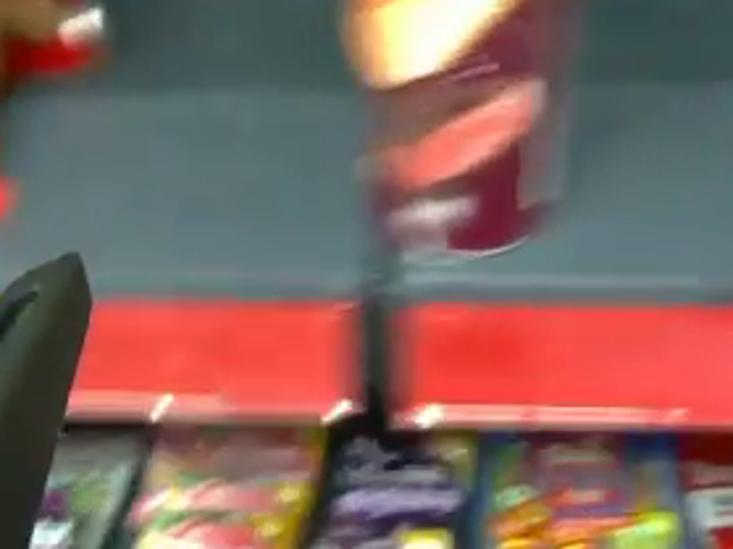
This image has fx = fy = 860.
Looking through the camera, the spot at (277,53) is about 43.0 cm away.
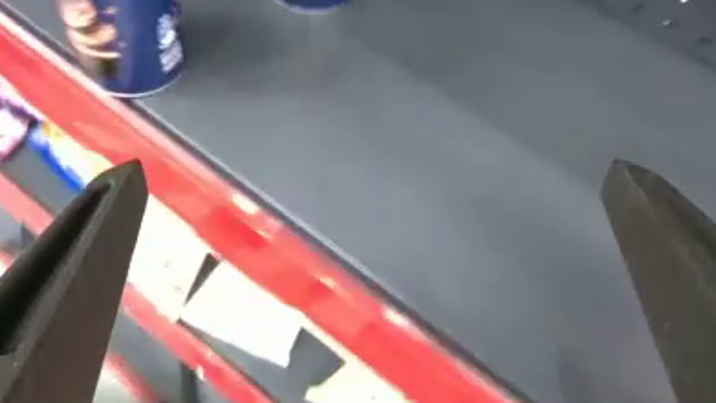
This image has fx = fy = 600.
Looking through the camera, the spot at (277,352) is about 69.3 cm away.
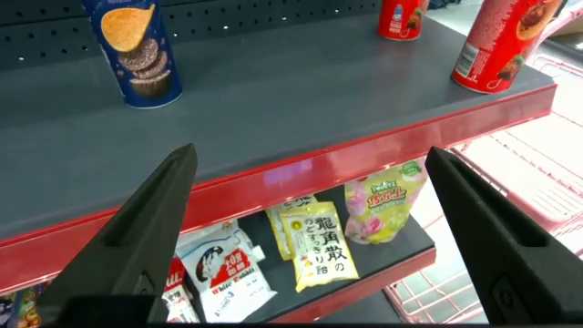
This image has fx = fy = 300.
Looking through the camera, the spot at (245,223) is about 71.2 cm away.
